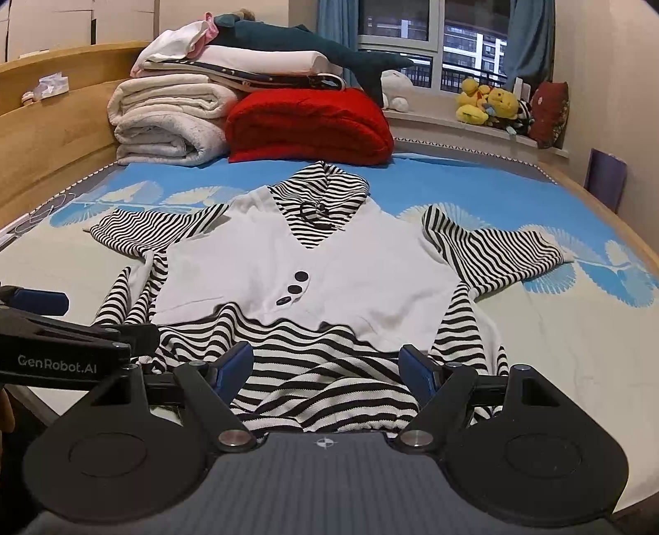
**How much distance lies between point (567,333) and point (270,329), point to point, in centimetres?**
44.4 centimetres

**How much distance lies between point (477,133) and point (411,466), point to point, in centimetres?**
150.7 centimetres

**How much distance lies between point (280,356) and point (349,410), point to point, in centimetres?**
9.5 centimetres

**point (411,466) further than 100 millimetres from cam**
nope

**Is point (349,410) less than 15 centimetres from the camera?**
nope

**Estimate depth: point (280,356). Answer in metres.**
0.307 metres

